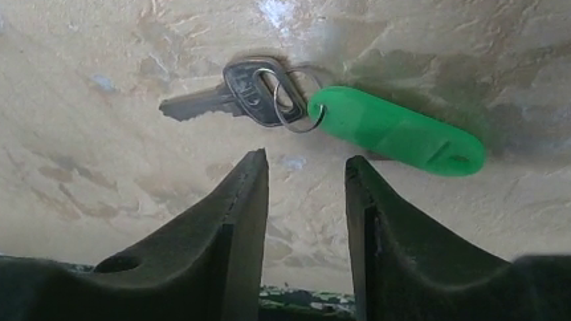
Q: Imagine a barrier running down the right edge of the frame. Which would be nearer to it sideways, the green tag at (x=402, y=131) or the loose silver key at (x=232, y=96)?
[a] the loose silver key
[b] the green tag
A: [b] the green tag
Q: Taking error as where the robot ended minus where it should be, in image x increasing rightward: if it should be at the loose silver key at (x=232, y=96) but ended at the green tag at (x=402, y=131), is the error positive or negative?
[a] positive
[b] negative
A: [a] positive
